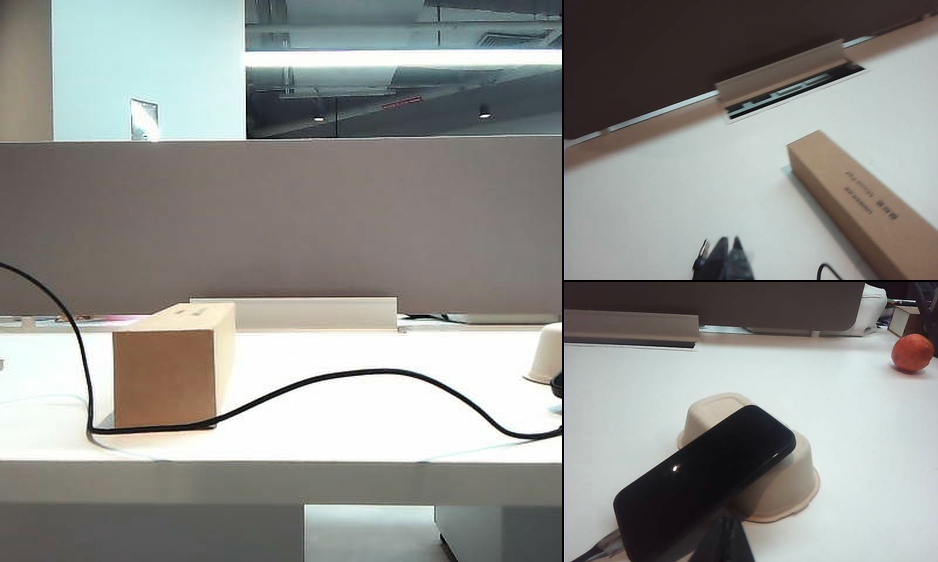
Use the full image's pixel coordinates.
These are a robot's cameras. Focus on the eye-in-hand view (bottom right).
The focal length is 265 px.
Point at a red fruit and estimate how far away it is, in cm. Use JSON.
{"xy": [912, 352], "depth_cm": 53.2}
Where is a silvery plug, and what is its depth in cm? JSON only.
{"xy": [607, 546], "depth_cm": 20.9}
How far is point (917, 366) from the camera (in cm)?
54.1
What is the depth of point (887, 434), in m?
0.373
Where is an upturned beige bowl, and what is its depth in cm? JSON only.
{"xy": [791, 480], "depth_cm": 24.9}
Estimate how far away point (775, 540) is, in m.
0.232
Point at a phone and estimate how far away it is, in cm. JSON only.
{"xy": [704, 480], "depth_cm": 22.3}
